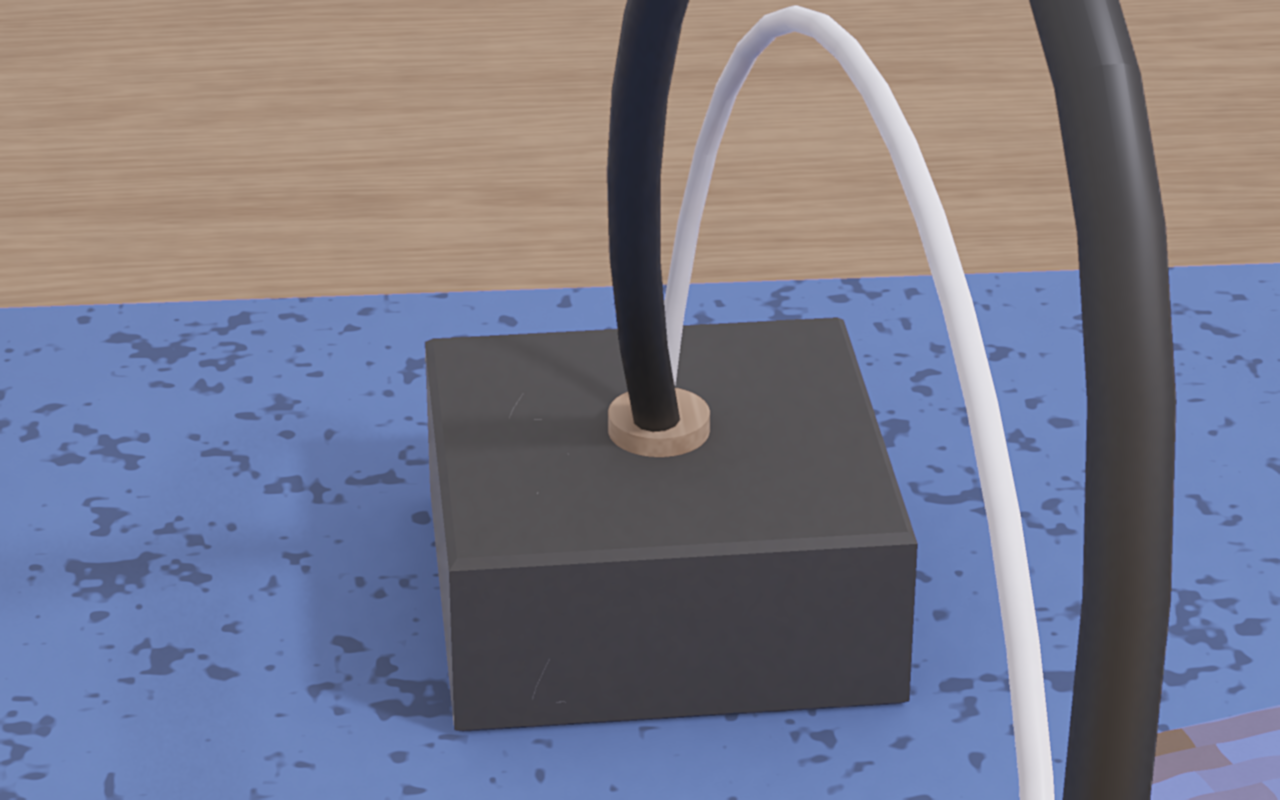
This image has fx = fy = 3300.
The range from the camera to the point at (x=484, y=550) is 73.5 cm.
The range from the camera to the point at (x=424, y=442) is 86.6 cm.
The range from the camera to the point at (x=515, y=660) is 74.6 cm.
The range from the camera to the point at (x=550, y=520) is 74.6 cm.
The range from the camera to the point at (x=789, y=13) is 67.3 cm.
The range from the camera to the point at (x=457, y=397) is 79.3 cm.
